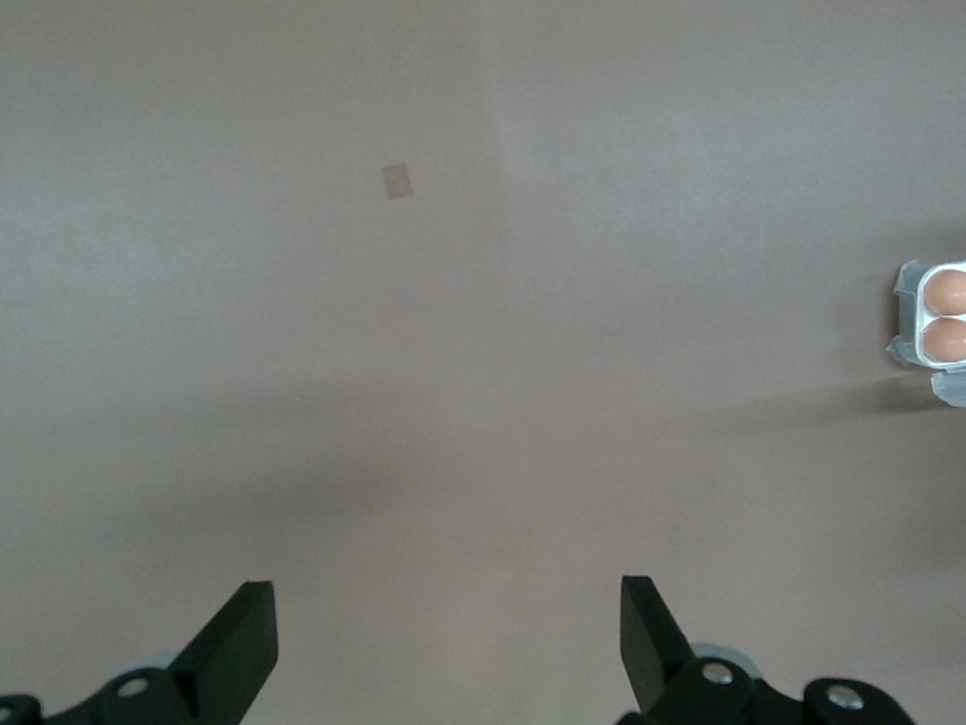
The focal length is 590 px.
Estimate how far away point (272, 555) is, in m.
0.606
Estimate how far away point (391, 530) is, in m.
0.604
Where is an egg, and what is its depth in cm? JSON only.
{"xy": [944, 305], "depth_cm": 54.0}
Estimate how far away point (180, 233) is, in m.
0.553
